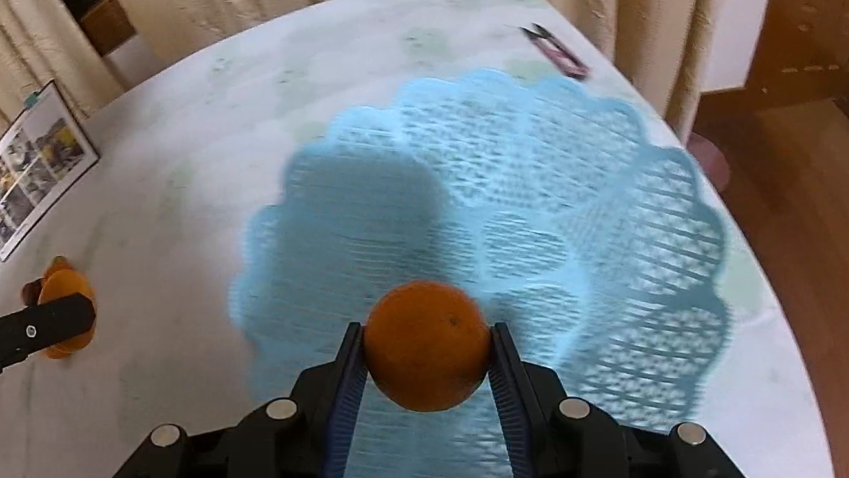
the large orange @ <427, 335> aperture needed (mm):
36
depth at the large orange @ <427, 335> (mm):
106
